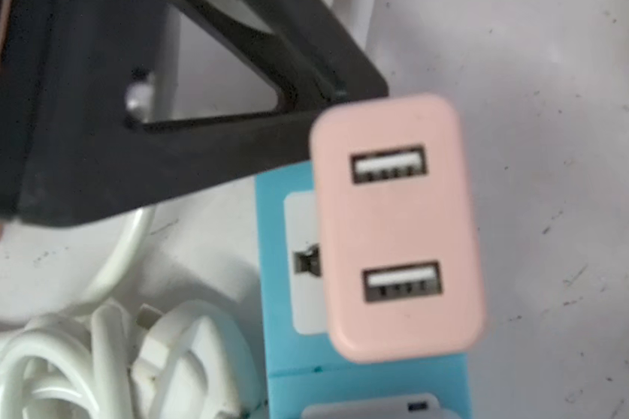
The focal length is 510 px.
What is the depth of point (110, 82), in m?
0.077
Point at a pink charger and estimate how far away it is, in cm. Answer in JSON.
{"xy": [388, 153], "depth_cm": 8.9}
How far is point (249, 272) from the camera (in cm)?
16.0
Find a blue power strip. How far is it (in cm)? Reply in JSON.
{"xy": [308, 372], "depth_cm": 11.7}
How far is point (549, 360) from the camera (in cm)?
15.1
